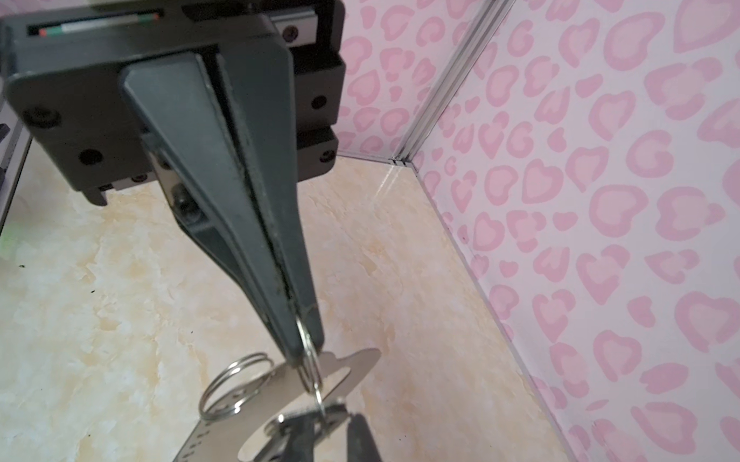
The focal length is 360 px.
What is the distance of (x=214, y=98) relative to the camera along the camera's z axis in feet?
0.293

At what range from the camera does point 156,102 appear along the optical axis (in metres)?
0.085

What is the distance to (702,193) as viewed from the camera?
0.488 meters

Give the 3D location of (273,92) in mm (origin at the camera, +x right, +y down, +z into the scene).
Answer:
(-27, -35, 96)

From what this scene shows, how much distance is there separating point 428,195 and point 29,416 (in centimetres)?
75.2

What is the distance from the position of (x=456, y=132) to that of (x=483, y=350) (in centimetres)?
43.0

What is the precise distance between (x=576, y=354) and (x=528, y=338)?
7.6 centimetres

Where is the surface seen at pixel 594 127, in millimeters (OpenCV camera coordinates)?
(334, -147, 589)

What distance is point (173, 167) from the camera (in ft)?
0.289

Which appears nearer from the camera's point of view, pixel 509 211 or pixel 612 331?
pixel 612 331

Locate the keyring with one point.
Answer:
(211, 413)

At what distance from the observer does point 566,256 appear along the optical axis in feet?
2.011

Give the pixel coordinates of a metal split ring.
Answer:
[312,360]

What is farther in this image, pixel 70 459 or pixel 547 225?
pixel 547 225

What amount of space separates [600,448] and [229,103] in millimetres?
673

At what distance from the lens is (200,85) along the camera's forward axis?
0.291 ft

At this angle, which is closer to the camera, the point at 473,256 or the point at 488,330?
the point at 488,330

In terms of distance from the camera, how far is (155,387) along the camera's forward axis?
35.4cm

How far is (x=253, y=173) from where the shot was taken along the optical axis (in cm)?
9.2
